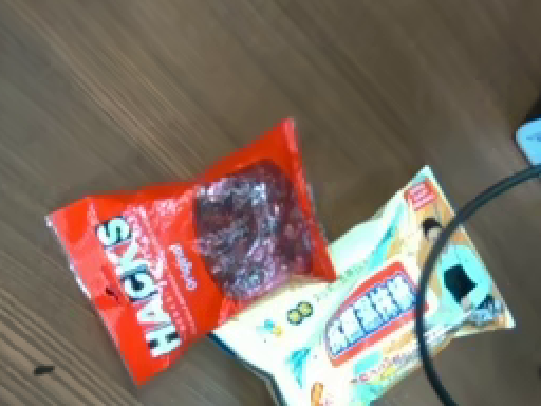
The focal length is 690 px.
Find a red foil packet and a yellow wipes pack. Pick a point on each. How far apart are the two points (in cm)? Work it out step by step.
Red foil packet: at (184, 248), depth ≈ 40.9 cm
Yellow wipes pack: at (324, 337), depth ≈ 46.3 cm
Offset across the image ≈ 10.8 cm
Depth offset = 46.3 - 40.9 = 5.4 cm
Straight-line distance = √(offset across the image² + depth offset²) = √(10.8² + 5.4²) = 12.1 cm
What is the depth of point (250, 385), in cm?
47.6
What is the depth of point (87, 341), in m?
0.42
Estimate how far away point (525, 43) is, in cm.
56.4
